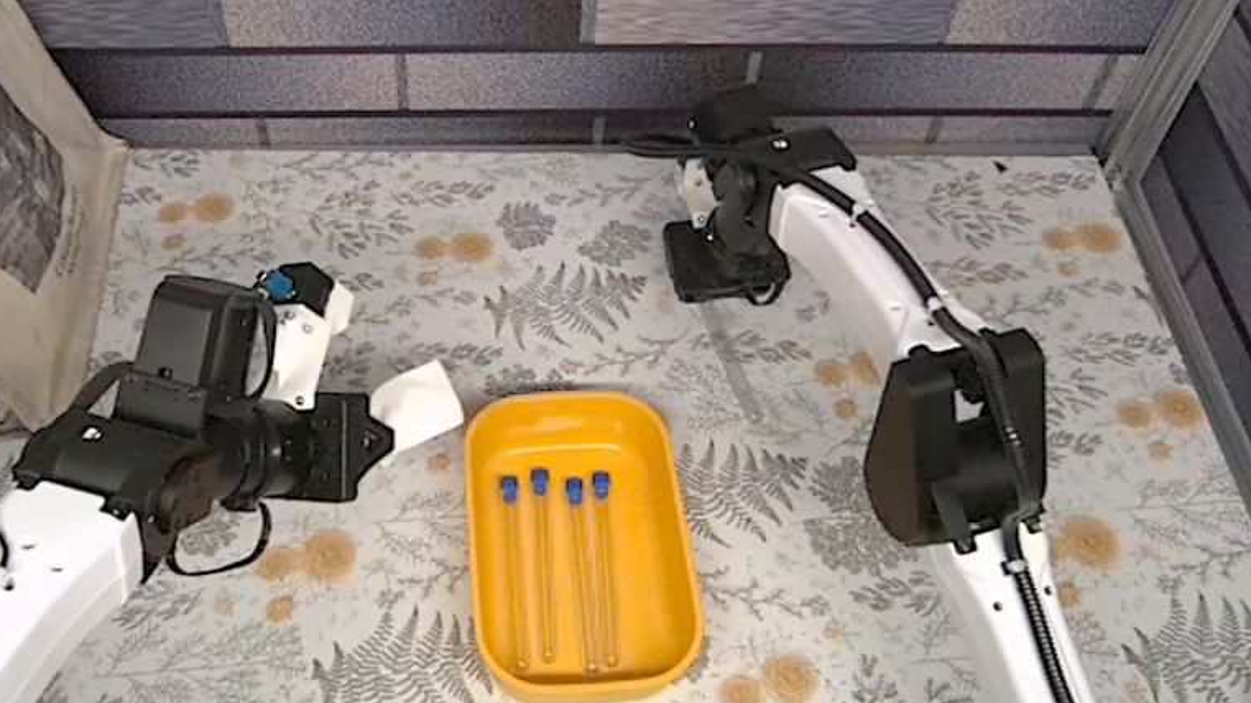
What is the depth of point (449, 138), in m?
1.271
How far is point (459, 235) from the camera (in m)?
1.171
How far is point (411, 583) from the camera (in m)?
0.936
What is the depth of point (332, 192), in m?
1.210
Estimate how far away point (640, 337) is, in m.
1.090
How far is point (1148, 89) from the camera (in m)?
1.185
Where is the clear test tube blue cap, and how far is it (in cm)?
(508, 485), 98.8 cm
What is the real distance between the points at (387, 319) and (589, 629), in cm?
35.0
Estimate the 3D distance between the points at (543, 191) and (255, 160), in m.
0.302
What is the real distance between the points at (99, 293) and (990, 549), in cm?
79.4
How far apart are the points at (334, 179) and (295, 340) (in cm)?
48.5
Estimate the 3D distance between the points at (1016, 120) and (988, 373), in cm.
61.5
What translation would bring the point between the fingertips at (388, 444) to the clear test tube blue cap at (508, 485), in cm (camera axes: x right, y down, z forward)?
8.5, 5.9, 16.5
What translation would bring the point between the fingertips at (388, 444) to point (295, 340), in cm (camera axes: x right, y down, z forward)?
-5.3, -7.6, -7.3
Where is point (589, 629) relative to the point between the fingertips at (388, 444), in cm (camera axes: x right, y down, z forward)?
14.5, 15.3, 8.1
